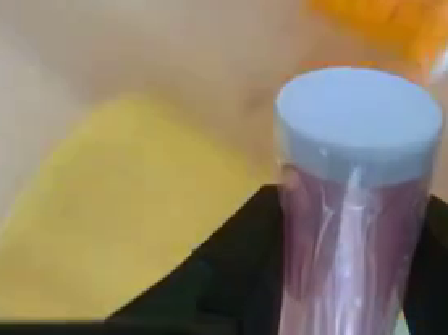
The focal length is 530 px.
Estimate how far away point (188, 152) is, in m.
0.261
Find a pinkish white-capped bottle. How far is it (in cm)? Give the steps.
Pixel: (351, 241)
Endpoints: (285, 231), (421, 231)
Size in pixels = 421 − 285 = 136 px
Physical size ≈ 2.3 cm
Depth = focal length × physical size / size in pixels = 530 × 2.3 / 136 = 9.0 cm
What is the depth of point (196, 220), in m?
0.280
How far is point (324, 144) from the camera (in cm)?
8.1
